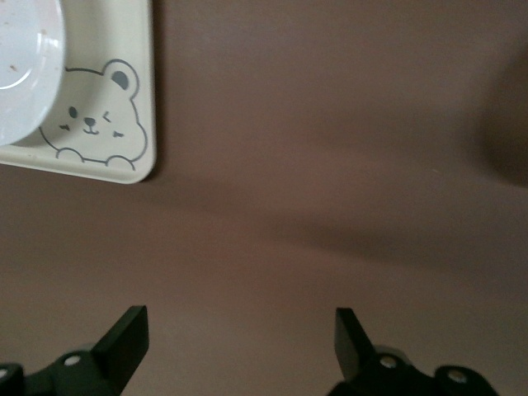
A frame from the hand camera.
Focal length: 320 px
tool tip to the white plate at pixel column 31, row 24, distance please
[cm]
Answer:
30.3 cm
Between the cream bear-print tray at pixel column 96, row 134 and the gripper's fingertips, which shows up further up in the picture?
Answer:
The cream bear-print tray at pixel column 96, row 134
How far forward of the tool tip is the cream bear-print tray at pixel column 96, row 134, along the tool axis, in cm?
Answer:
14.9 cm
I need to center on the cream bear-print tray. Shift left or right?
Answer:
Left
